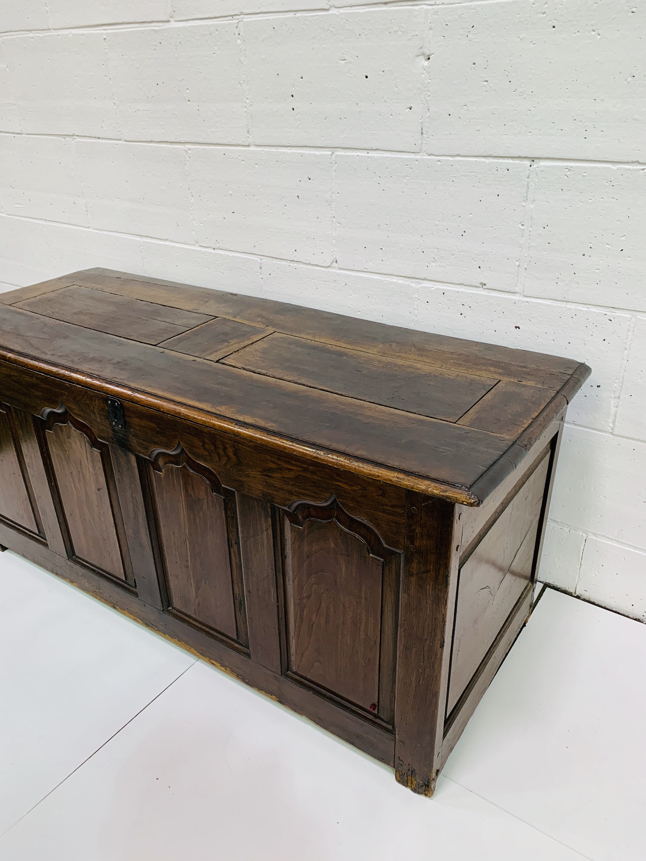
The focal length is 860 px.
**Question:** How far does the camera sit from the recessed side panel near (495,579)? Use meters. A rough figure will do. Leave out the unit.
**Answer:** 1.5

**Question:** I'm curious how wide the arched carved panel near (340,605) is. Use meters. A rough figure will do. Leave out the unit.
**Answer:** 0.2

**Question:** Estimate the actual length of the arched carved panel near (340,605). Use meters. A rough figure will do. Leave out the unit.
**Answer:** 0.3

